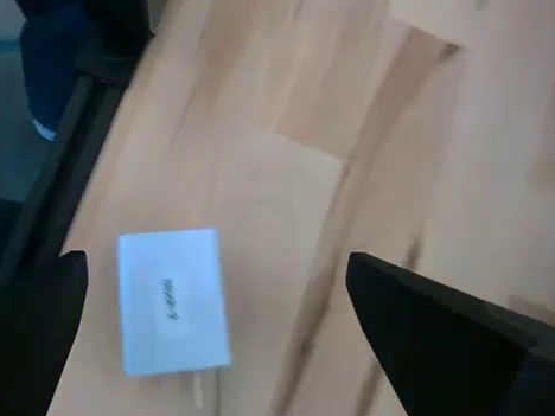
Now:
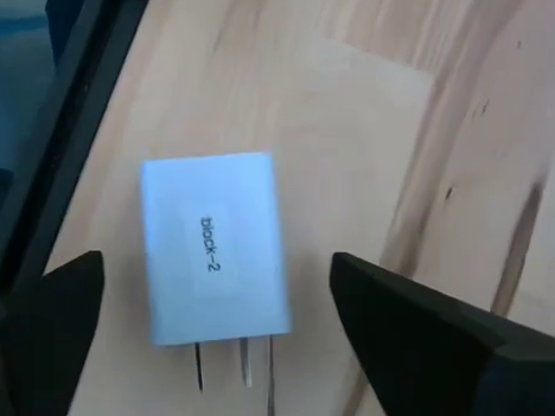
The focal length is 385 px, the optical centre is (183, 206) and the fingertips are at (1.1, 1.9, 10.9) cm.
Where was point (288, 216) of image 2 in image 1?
[231, 272]
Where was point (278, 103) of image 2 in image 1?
[225, 180]
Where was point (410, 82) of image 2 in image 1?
[324, 166]
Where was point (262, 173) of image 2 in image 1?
[210, 246]
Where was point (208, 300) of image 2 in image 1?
[167, 341]
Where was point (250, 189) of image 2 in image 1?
[201, 257]
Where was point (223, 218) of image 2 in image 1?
[181, 280]
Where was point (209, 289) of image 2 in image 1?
[167, 332]
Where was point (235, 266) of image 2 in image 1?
[188, 316]
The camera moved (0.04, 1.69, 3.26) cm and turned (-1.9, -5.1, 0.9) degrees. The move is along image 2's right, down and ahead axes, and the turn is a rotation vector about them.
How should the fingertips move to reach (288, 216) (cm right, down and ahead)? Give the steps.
Match in image 1: (231, 272)
Lens distortion: small
Corrected for the turn = (231, 272) rotated by (1.9, 5.1, -0.9) degrees = (267, 259)
Shift in y = 259 - 216 = 43 px
Pixels from centre = 259 - 206 = 53 px
Depth = (focal length × move down - pixels from centre × move ahead) / shift = (385 × 1.69 - 53 × 3.26) / 43 = (650.65 - 172.78) / 43 = 477.87 / 43 = 11.1 cm
Right of the camera = (x - centre x) × depth / focal length = (288 - 183) × 11.1 / 385 = 3.0 cm
Down from the camera = (y - centre y) × depth / focal length = (216 - 206) × 11.1 / 385 = 0.3 cm
Offset = (right, down, depth) - fingertips = (3.0, 0.3, 11.1) - (1.1, 1.9, 10.9) = (1.9, -1.6, 0.2) cm
Between the fingers? maybe
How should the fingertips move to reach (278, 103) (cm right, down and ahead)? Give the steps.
Match in image 1: (225, 180)
Lens distortion: small
Corrected for the turn = (225, 180) rotated by (1.9, 5.1, -0.9) degrees = (260, 166)
Shift in y = 166 - 103 = 63 px
Pixels from centre = 166 - 206 = -40 px
Depth = (focal length × move down - pixels from centre × move ahead) / shift = (385 × 1.69 - (-40) × 3.26) / 63 = (650.65 - (-130.4)) / 63 = 781.05 / 63 = 12.4 cm
Right of the camera = (x - centre x) × depth / focal length = (278 - 183) × 12.4 / 385 = 3.1 cm
Down from the camera = (y - centre y) × depth / focal length = (103 - 206) × 12.4 / 385 = -3.3 cm
Offset = (right, down, depth) - fingertips = (3.1, -3.3, 12.4) - (1.1, 1.9, 10.9) = (2.0, -5.2, 1.5) cm
Between the fingers? no
